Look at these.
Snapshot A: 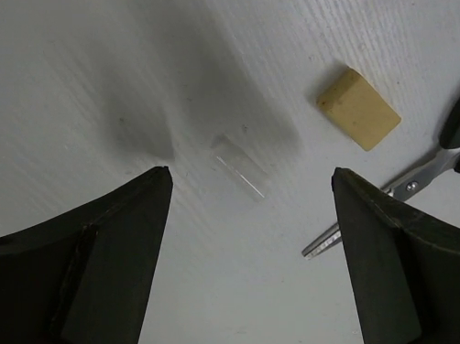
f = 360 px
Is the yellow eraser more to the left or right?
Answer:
right
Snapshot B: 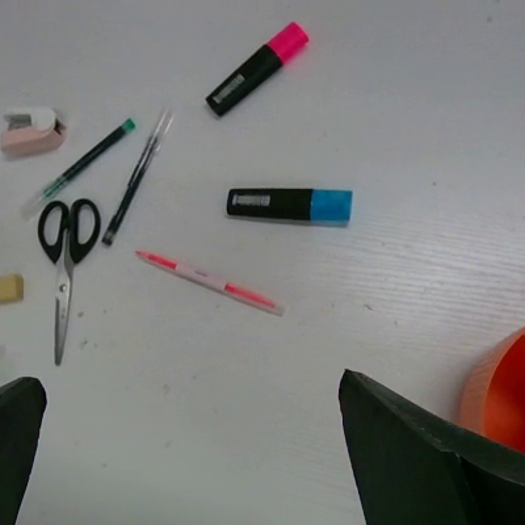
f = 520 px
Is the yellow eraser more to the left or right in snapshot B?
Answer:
left
